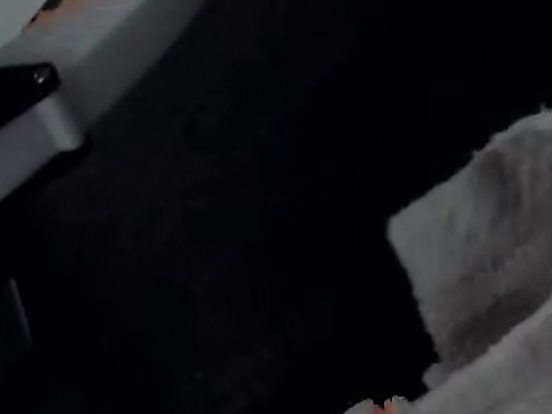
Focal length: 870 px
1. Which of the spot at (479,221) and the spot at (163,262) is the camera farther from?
the spot at (163,262)
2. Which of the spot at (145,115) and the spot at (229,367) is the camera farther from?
the spot at (145,115)
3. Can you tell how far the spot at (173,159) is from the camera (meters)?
approximately 0.316 m
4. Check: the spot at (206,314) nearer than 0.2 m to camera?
no
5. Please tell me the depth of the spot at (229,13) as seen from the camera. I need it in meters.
approximately 0.316 m
